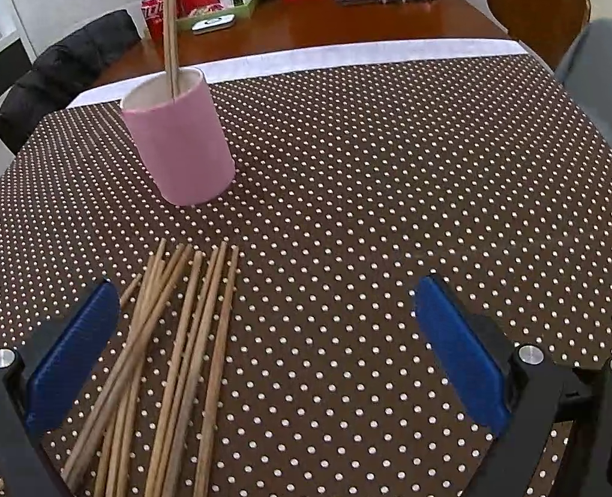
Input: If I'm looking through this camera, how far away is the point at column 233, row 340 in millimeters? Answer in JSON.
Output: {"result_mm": 249}
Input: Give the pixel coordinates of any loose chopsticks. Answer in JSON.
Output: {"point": [170, 381]}
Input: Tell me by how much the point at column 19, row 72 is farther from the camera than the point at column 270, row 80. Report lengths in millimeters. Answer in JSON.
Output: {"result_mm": 509}
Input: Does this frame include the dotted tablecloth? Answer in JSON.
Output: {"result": true}
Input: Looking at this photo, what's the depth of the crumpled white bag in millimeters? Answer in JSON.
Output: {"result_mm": null}
